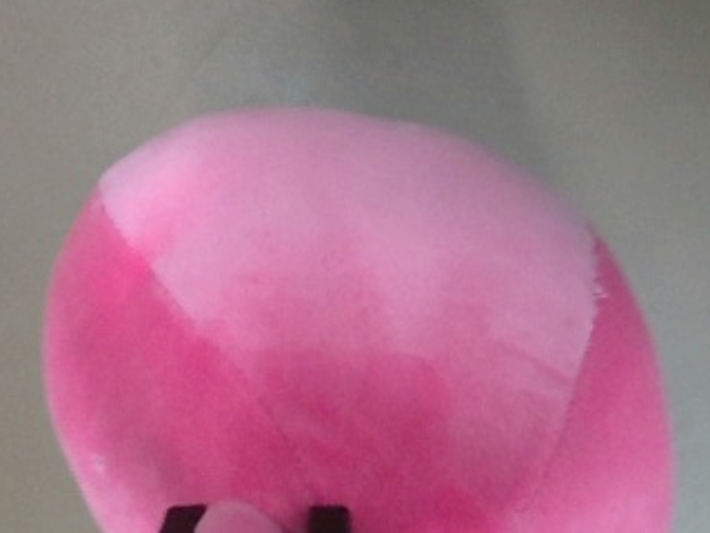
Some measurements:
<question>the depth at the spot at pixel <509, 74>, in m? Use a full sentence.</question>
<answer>Relative to the camera, the spot at pixel <509, 74> sits at a depth of 0.511 m.</answer>
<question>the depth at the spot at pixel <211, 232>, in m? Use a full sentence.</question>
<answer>Relative to the camera, the spot at pixel <211, 232> sits at a depth of 0.191 m.</answer>
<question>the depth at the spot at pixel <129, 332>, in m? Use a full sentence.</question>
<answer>Relative to the camera, the spot at pixel <129, 332> sits at a depth of 0.186 m.</answer>
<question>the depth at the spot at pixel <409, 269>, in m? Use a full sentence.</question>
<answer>Relative to the camera, the spot at pixel <409, 269> sits at a depth of 0.187 m.</answer>
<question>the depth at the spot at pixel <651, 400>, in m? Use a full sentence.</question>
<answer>Relative to the camera, the spot at pixel <651, 400> sits at a depth of 0.197 m.</answer>
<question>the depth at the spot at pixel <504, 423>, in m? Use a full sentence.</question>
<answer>Relative to the camera, the spot at pixel <504, 423> sits at a depth of 0.176 m.</answer>
